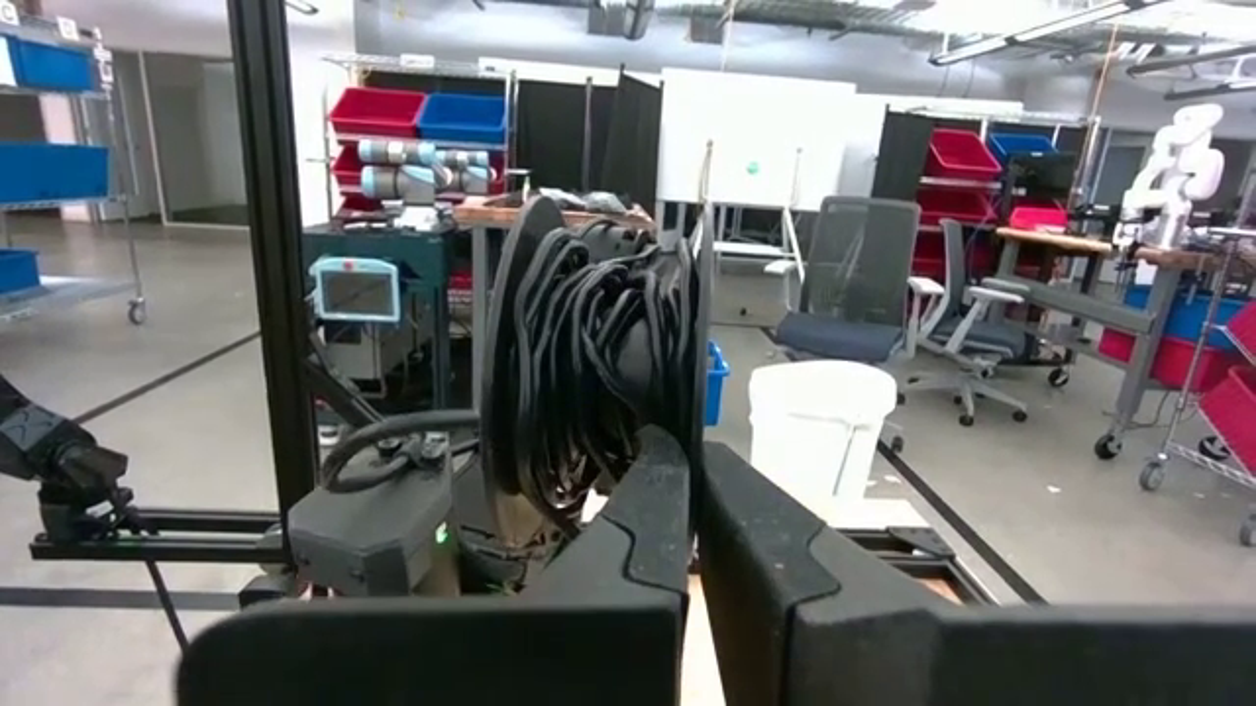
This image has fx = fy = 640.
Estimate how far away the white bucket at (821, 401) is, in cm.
188.9
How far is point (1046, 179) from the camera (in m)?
4.050
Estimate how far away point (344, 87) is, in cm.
386.7
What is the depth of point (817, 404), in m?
1.788
